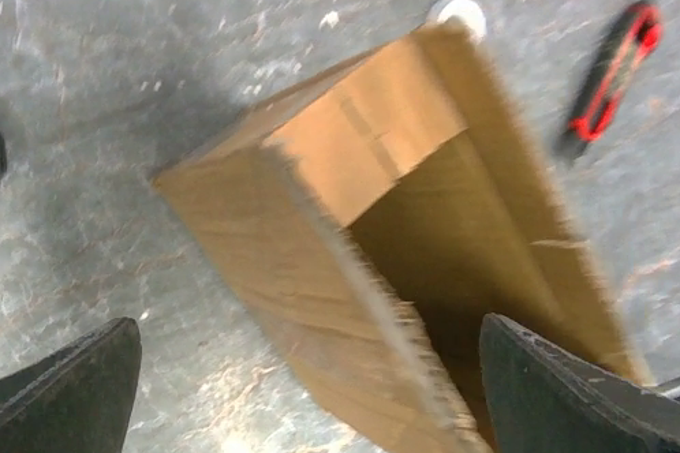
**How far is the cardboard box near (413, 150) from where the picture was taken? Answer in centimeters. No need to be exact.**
22

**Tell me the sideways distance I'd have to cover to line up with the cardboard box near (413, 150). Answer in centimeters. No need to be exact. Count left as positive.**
-4

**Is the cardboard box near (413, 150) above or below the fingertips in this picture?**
above

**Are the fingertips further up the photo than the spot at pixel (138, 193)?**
no

